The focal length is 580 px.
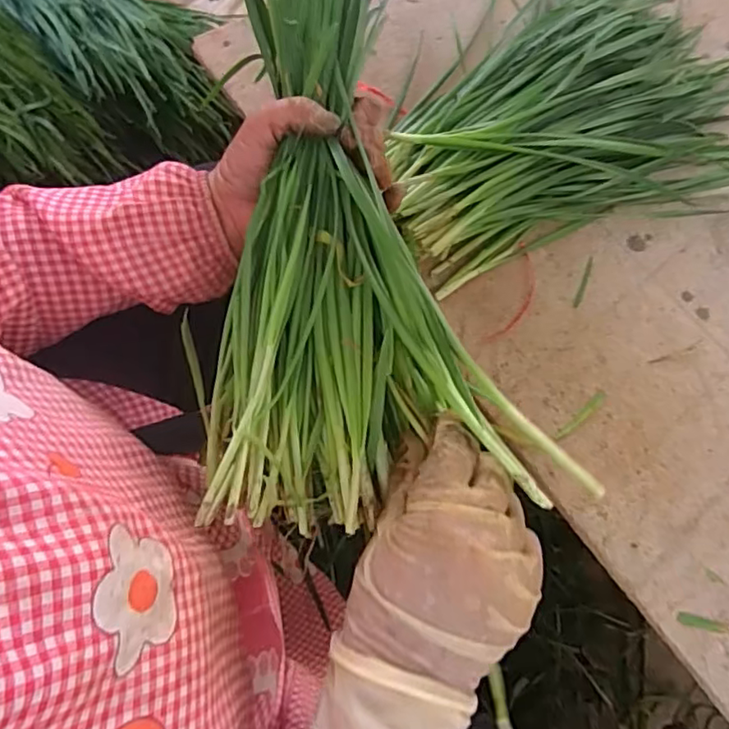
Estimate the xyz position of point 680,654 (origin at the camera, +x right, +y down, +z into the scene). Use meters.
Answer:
(0.214, 0.191, 0.432)

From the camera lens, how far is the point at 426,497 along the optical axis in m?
0.273

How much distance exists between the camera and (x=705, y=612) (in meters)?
0.443

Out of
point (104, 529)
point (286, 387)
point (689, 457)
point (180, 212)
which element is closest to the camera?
point (104, 529)

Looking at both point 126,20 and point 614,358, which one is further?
point 126,20

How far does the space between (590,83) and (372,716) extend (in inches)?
19.69

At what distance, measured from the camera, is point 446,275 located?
1.614ft

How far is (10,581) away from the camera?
7.51 inches

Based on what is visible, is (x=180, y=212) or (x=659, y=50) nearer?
(x=180, y=212)

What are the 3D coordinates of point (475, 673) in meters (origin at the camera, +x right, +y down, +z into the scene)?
(0.048, 0.130, 0.278)

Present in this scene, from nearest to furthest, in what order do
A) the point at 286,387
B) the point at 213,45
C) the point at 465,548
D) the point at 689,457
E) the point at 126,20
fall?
the point at 465,548
the point at 286,387
the point at 689,457
the point at 213,45
the point at 126,20

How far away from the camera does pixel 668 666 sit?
0.793 m

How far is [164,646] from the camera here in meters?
0.242

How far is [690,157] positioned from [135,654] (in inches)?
23.95

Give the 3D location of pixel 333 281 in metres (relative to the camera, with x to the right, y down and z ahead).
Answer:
(-0.016, -0.047, 0.309)

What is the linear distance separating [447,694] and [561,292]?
34.0 cm

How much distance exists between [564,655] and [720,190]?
536mm

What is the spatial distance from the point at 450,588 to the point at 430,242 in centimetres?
27.0

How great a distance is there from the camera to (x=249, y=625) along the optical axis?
37.2cm

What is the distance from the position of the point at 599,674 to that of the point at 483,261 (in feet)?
1.759

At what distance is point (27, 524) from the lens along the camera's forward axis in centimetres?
20.6

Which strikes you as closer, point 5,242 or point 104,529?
point 104,529

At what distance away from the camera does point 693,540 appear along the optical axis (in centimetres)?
45.6
